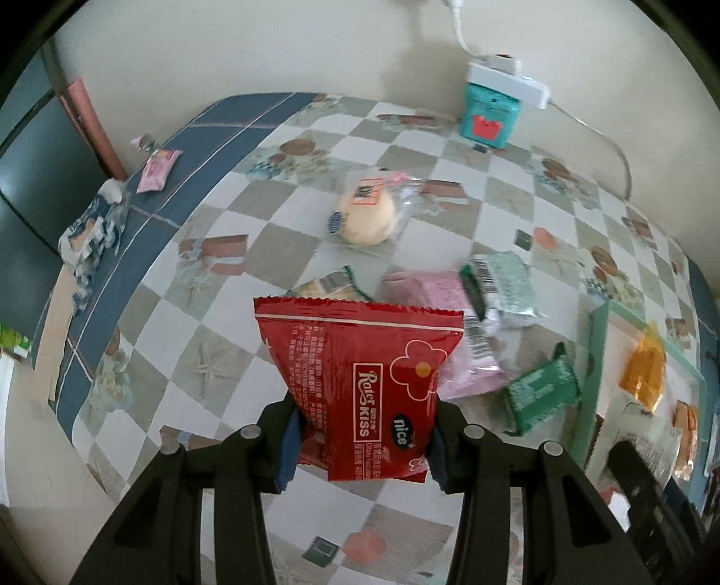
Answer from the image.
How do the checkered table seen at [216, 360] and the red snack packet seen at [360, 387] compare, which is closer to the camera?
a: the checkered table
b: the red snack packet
b: the red snack packet
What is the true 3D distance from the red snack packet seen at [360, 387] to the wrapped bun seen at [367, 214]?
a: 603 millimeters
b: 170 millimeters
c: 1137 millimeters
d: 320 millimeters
b: 170 millimeters
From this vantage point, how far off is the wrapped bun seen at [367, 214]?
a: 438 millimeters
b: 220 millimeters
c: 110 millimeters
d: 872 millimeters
b: 220 millimeters
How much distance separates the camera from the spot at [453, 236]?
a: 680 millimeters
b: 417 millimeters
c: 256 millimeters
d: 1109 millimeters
c: 256 millimeters
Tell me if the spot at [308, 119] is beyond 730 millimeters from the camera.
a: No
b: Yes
a: No
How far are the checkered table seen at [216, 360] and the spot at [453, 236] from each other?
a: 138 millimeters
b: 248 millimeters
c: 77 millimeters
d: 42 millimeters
b: 248 millimeters
